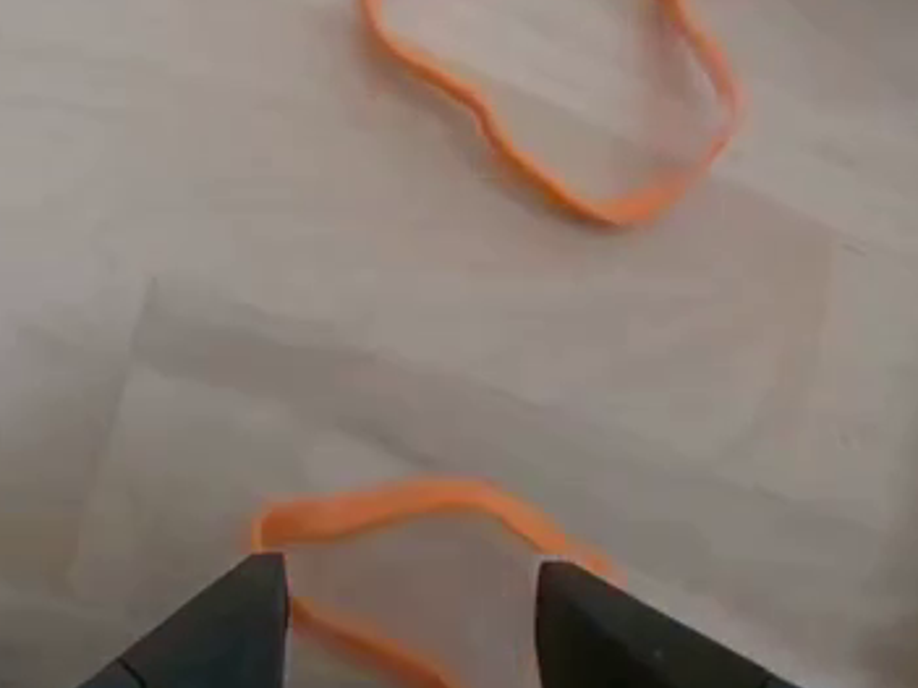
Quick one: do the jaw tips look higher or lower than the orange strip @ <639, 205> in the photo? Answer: In the photo, the jaw tips appear lower than the orange strip @ <639, 205>.
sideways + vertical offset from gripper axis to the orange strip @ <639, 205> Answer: Shift 3.8 cm to the right and 4.4 cm up.
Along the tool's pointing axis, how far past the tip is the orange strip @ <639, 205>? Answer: 4.7 cm more.
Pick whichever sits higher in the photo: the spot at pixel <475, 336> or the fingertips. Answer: In the photo, the spot at pixel <475, 336> appears higher than the fingertips.
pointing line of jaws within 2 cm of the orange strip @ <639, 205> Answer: No.
